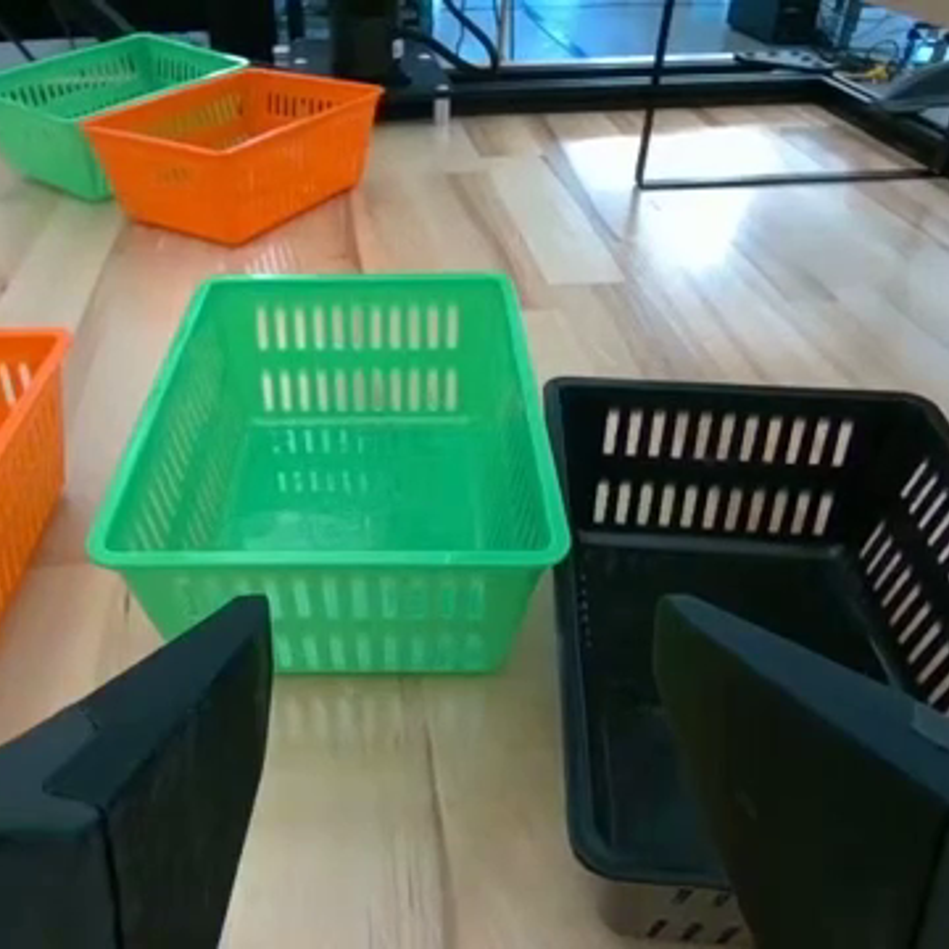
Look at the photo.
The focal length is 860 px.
Query: how much do we shift the wrist sideways to center the fingers on the green basket at pixel <338, 483>
Use cm. A rough figure will do. Say it as you would aloud.
Result: Left three centimetres
Query: How far back from the lens is the green basket at pixel <338, 483>? Use cm. A rough figure will do. Say it as you would aloud.
Result: Thirty-one centimetres
Query: How far does the black basket at pixel <797, 504> sit to either side of the jaws? Use cm. A rough figure will do. Say it as you would aloud.
Result: Right eleven centimetres
